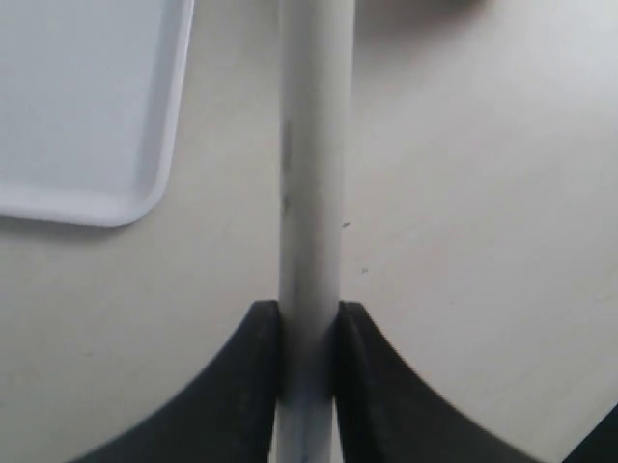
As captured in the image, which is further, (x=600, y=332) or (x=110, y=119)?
(x=600, y=332)

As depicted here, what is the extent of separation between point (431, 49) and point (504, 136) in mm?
78

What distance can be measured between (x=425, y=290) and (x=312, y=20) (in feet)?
0.841

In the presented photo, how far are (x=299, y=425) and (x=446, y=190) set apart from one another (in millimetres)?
242

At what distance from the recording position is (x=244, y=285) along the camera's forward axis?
0.291 m

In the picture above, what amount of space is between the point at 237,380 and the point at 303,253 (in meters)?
0.027

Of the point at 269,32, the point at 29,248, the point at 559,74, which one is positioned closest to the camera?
the point at 29,248

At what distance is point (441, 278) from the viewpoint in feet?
1.026

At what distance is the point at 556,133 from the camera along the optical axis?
0.334 metres

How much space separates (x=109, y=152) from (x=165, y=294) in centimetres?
9.0

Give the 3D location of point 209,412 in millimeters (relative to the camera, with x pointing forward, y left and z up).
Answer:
(70, 14, -30)

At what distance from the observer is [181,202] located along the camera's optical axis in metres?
0.288

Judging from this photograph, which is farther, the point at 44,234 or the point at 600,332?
the point at 600,332

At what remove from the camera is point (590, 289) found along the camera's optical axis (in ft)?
1.082

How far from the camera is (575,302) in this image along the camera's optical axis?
32.7cm

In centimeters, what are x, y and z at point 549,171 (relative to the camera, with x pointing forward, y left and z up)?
(33.2, -16.8, 2.7)

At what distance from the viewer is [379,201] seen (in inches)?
12.19

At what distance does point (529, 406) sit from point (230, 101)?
278mm

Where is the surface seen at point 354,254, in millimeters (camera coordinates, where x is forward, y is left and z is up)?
(304, -31, -28)

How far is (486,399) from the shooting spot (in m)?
0.312

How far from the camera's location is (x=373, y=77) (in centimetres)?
31.5

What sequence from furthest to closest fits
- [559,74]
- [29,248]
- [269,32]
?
[559,74] → [269,32] → [29,248]

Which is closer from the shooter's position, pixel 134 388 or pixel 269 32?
pixel 134 388
